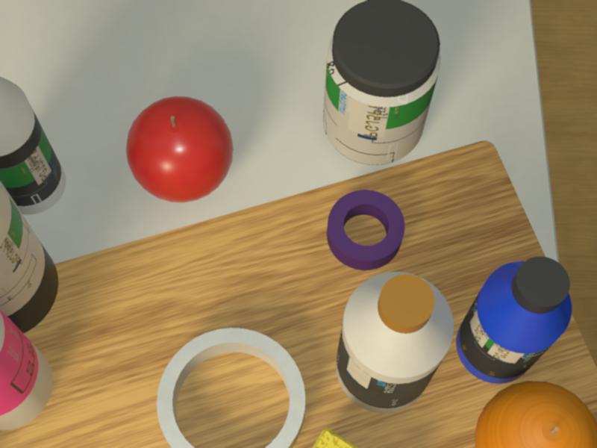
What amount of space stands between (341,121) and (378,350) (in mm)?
192

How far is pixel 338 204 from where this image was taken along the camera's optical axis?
65.3cm

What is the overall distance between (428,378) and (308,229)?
15.8 cm

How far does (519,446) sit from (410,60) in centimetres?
25.0

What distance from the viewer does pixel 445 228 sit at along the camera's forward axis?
667mm

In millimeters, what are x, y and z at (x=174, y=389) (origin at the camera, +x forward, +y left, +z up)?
(596, 81, -107)

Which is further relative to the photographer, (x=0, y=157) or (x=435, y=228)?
(x=435, y=228)

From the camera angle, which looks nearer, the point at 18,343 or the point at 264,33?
the point at 18,343

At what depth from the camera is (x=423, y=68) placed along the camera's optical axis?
592mm

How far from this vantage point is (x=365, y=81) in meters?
0.59

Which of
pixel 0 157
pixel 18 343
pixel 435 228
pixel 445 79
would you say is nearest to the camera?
pixel 18 343

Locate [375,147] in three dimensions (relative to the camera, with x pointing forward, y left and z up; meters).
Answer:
(0.655, -0.055, 0.055)

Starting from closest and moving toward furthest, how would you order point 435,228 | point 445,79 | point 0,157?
point 0,157, point 435,228, point 445,79

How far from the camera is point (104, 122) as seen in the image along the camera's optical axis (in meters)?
0.70

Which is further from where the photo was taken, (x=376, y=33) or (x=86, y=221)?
(x=86, y=221)

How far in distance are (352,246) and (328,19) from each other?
0.21 metres

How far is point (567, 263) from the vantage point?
1.33 m

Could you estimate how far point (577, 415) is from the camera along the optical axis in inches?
21.58

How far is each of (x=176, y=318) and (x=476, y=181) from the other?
9.55 inches

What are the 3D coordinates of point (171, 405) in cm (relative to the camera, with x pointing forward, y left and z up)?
(59.0, 8.2, -11.7)

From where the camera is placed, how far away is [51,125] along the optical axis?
2.292ft

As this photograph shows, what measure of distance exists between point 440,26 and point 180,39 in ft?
0.68

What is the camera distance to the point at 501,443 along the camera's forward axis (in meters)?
0.55
